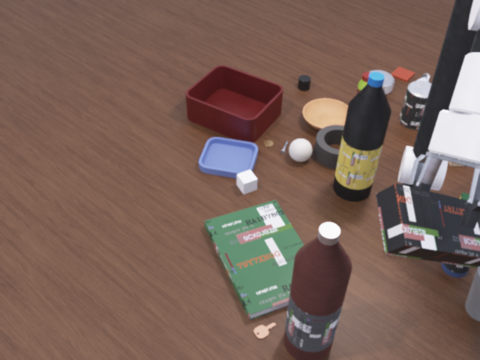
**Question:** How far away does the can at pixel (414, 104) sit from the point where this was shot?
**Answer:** The picture puts the can at pixel (414, 104) at a depth of 138 centimetres.

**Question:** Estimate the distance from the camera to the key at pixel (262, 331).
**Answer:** Measured from the camera, the key at pixel (262, 331) is 100 centimetres away.

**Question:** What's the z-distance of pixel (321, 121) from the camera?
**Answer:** The depth at pixel (321, 121) is 145 centimetres.

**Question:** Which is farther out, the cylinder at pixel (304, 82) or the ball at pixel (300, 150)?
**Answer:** Of the cylinder at pixel (304, 82) and the ball at pixel (300, 150), the camera is farther from the cylinder.

